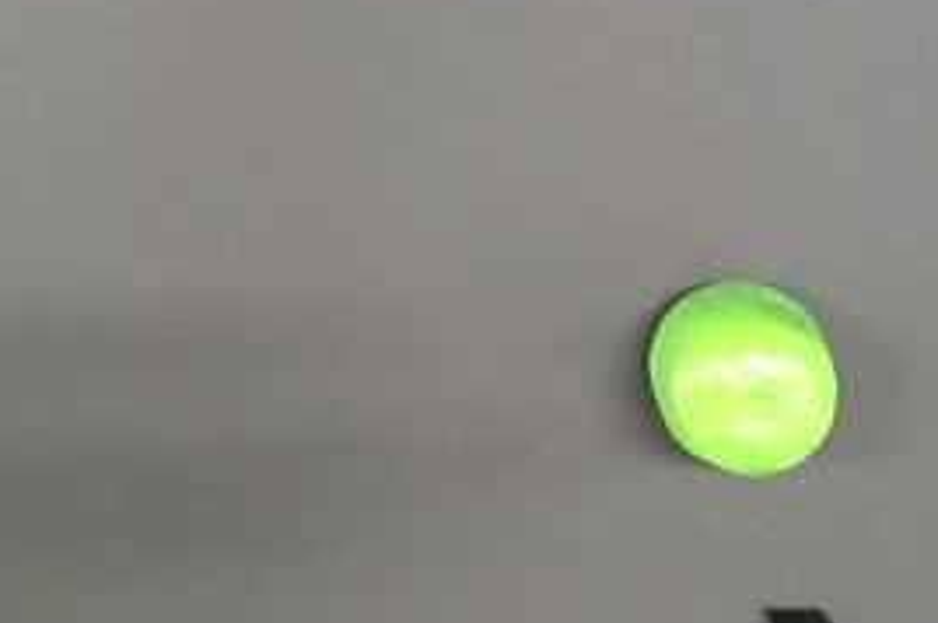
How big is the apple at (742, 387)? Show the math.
Actual size ~ 8.0 cm
Edge pixels: (742, 281), (742, 477)
Apparent size = 477 - 281 = 196 px
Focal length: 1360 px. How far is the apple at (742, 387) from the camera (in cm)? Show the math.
Distance = focal length * actual size / apparent size = 1360 * 8.0 / 196 = 55.5 cm
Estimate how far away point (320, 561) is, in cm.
62.5
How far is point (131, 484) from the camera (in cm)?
62.2
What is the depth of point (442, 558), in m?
0.62
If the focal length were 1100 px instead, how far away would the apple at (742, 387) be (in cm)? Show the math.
Distance = focal length * actual size / apparent size = 1100 * 8.0 / 196 = 44.9 cm
